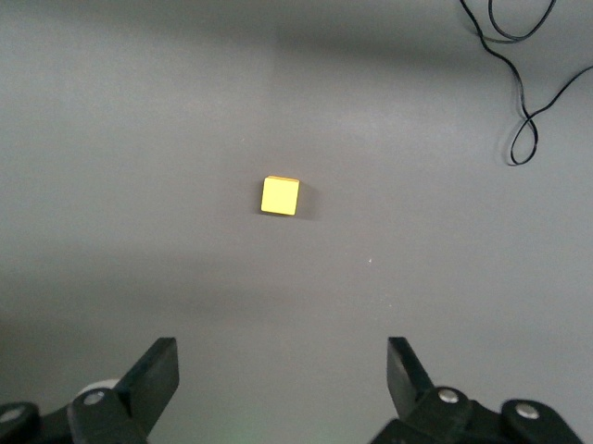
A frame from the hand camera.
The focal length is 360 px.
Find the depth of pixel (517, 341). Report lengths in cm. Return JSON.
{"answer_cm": 61.8}
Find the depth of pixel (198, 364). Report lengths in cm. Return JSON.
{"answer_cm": 63.1}
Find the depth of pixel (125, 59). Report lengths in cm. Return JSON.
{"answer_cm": 54.8}
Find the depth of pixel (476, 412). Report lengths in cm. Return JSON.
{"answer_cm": 10.2}
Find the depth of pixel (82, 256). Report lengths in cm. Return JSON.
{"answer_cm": 60.0}
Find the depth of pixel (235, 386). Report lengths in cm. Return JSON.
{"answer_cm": 63.7}
